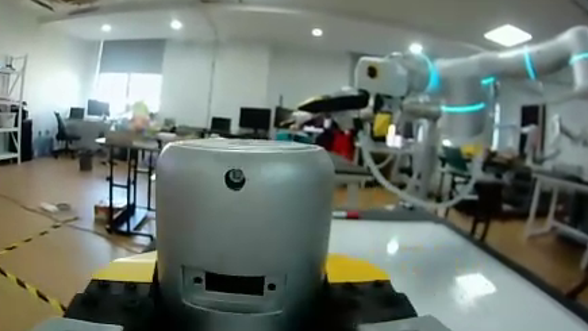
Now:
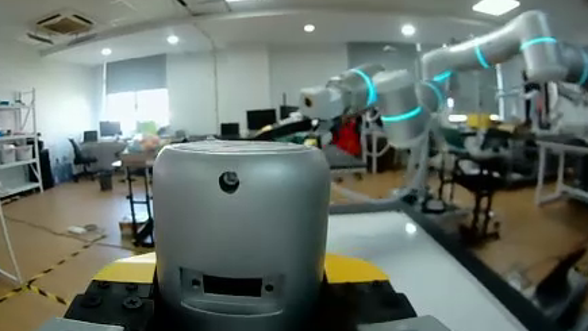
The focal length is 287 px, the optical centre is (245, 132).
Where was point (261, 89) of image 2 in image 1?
[258, 88]
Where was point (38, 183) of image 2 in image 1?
[16, 153]
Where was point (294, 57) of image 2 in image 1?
[296, 60]
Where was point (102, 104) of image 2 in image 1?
[93, 82]
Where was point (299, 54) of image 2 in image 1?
[301, 58]
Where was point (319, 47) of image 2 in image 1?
[322, 54]
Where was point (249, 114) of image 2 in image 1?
[243, 111]
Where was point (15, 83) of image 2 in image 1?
[8, 48]
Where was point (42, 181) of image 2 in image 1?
[21, 152]
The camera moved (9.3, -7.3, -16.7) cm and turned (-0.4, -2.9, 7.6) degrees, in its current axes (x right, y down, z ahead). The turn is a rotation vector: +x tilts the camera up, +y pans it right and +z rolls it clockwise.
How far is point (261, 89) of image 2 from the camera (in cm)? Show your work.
Same point in image 1: (258, 88)
Lens distortion: small
Corrected for the turn = (258, 88) rotated by (0.4, 2.9, -7.6) degrees = (266, 84)
Shift in x = 266 - 261 = 5 px, too small to triangulate
Depth by eye: about 525.5 cm
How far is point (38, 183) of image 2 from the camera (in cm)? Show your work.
Same point in image 1: (16, 153)
Lens distortion: too large to triangulate
Depth by eye: about 384.7 cm
